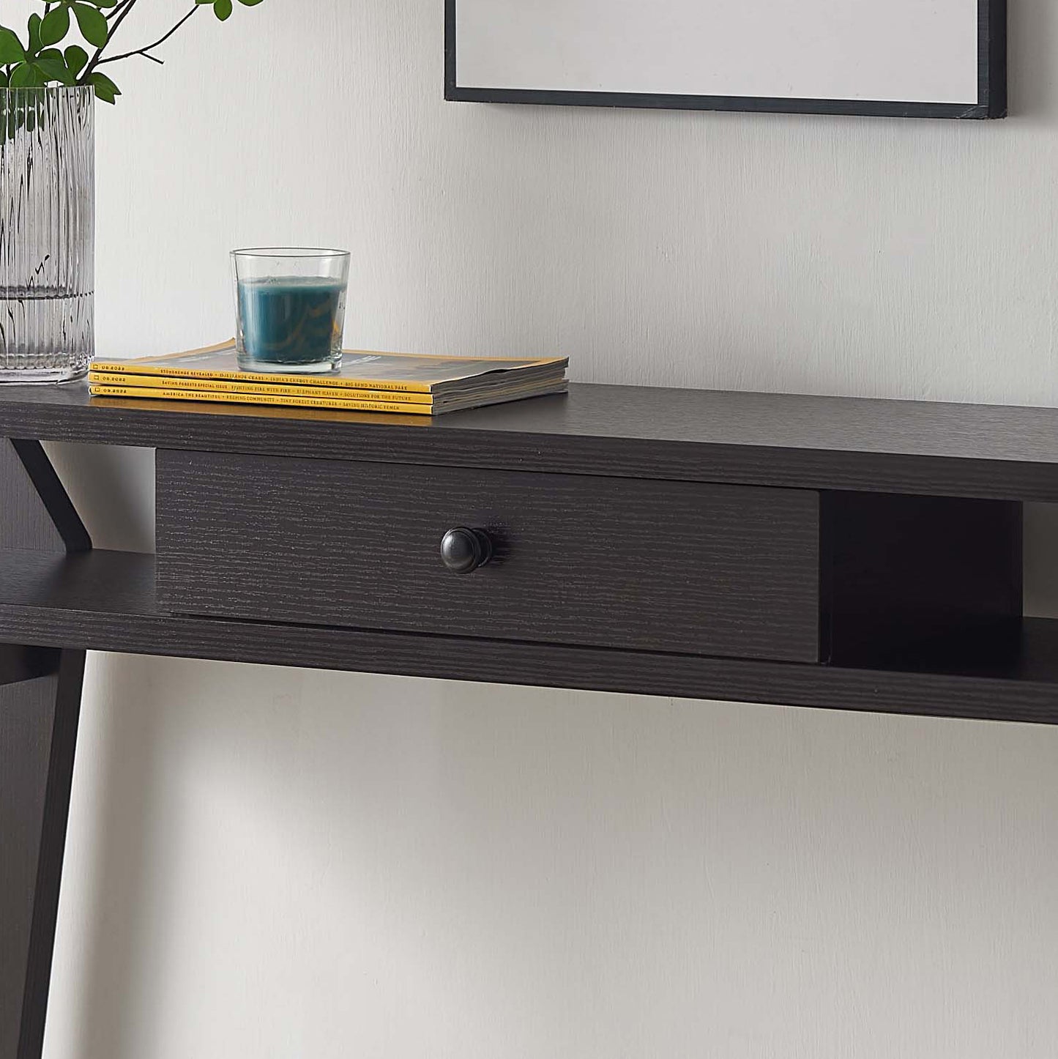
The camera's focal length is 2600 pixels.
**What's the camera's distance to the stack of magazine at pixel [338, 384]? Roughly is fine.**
1.6 m.

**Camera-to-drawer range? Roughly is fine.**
1.6 m.

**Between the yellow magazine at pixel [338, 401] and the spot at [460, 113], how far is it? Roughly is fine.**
0.3 m.

